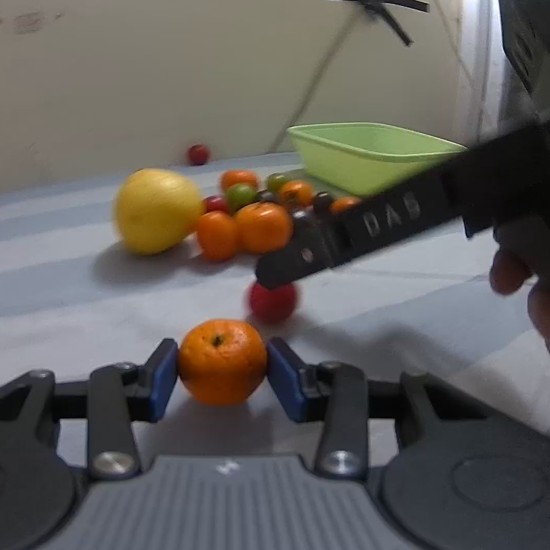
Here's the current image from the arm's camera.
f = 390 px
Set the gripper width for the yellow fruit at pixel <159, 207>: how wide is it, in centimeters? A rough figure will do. 6cm
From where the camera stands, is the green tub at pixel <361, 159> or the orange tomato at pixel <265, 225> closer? the orange tomato
